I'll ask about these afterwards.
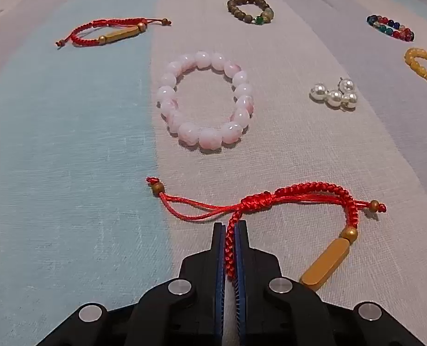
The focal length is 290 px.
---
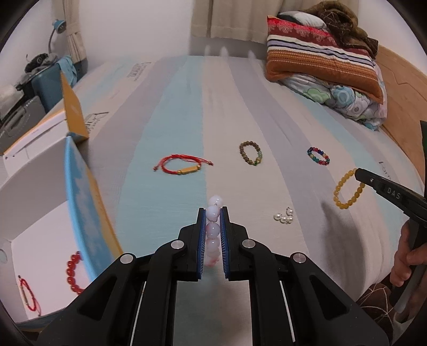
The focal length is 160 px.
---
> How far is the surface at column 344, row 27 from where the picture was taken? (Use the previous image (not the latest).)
26.4 centimeters.
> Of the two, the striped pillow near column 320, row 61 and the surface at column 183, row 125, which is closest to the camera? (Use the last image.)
The surface at column 183, row 125.
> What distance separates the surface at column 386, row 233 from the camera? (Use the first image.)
12.3 centimeters.
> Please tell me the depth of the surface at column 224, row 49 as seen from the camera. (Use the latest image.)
90.5 centimeters.
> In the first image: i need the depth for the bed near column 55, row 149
15.1 centimeters.
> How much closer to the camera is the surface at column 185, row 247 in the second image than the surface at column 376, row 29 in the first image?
20.5 centimeters.
